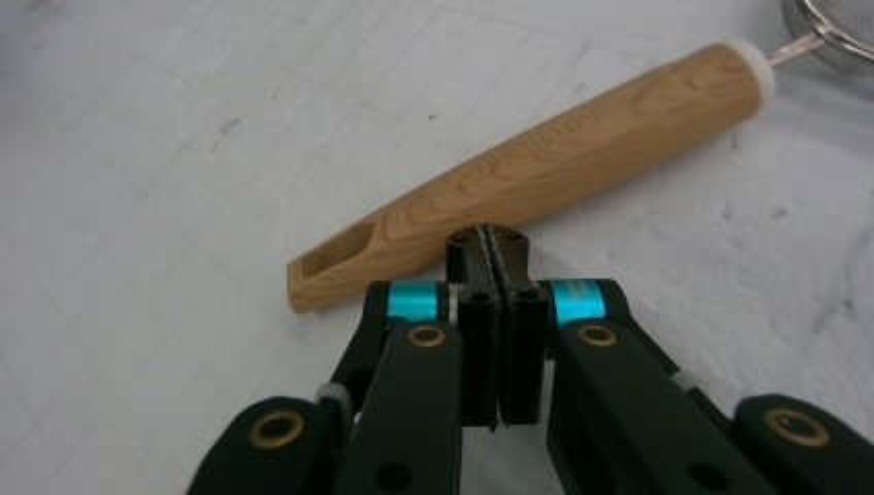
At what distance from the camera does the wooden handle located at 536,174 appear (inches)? Around 4.1 in.
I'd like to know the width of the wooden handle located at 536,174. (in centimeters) About 2.0 cm.
